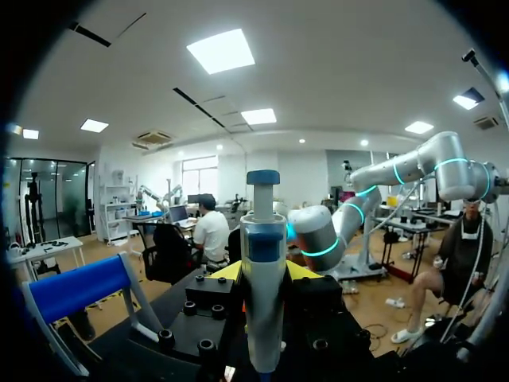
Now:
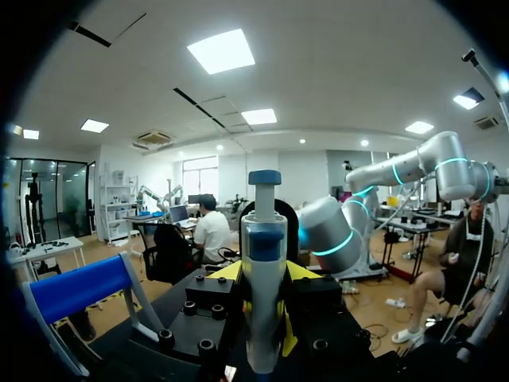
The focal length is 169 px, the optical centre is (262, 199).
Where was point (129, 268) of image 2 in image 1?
[128, 268]
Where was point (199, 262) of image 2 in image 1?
[198, 262]
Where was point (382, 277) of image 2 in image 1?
[381, 277]
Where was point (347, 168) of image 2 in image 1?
[346, 168]
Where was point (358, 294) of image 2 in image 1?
[357, 294]
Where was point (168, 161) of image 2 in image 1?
[167, 160]
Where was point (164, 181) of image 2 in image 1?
[163, 181]
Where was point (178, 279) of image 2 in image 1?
[177, 279]
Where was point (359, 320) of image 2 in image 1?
[359, 320]
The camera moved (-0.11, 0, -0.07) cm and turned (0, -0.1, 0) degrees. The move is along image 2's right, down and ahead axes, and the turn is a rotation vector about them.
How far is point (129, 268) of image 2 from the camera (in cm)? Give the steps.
Match in image 1: (128, 268)
Lens distortion: too large to triangulate
Estimated depth ≈ 25.8 cm
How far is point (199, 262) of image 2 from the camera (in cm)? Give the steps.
Match in image 1: (198, 262)
Lens distortion: too large to triangulate
Estimated depth ≈ 145.4 cm
